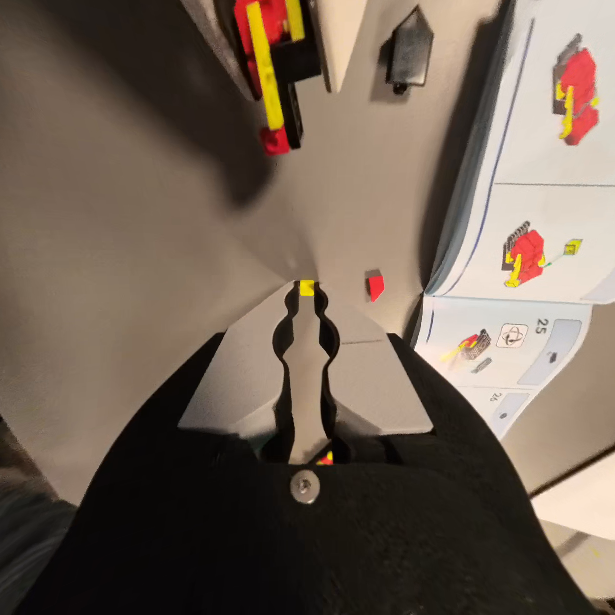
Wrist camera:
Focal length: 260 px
Find the distance between the point at (348,99) and the camera.

113 millimeters

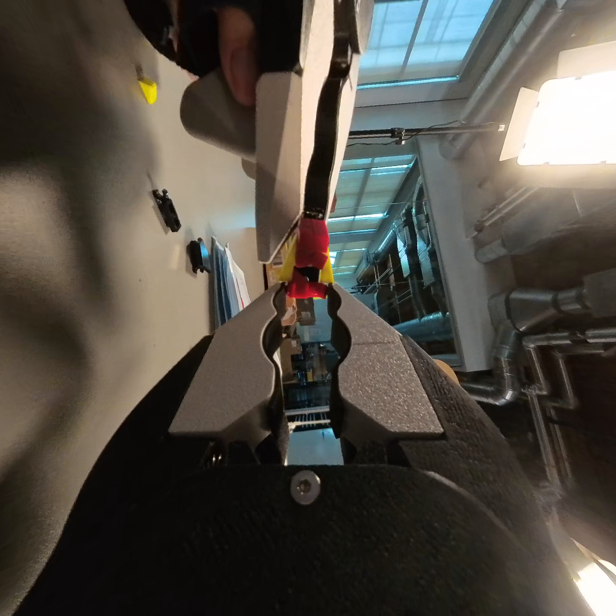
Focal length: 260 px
Find the distance between the point at (423,569) and the camera.

41 millimeters

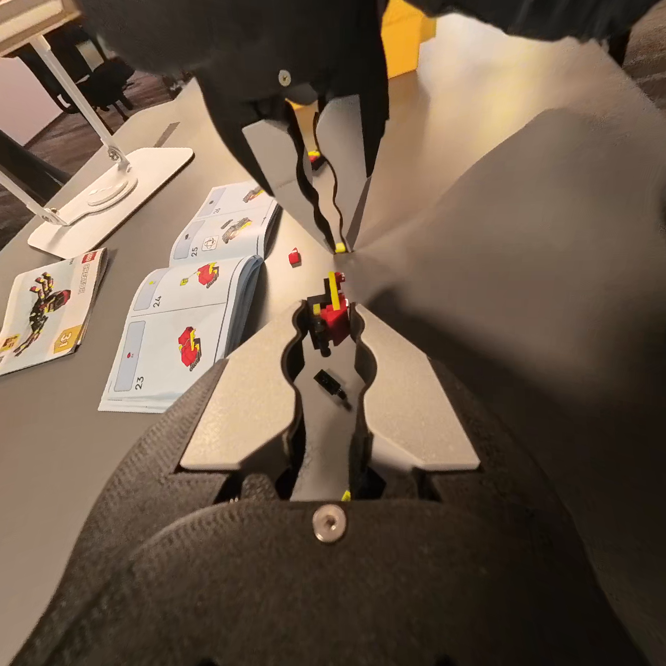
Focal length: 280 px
Find the distance between the point at (365,483) and the camera.

140 millimeters

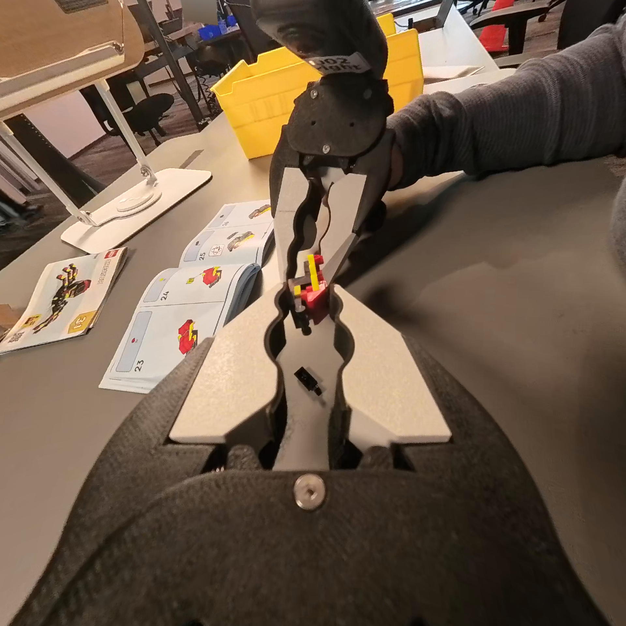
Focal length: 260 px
Find the distance between the point at (302,494) and the camera.

51 millimeters

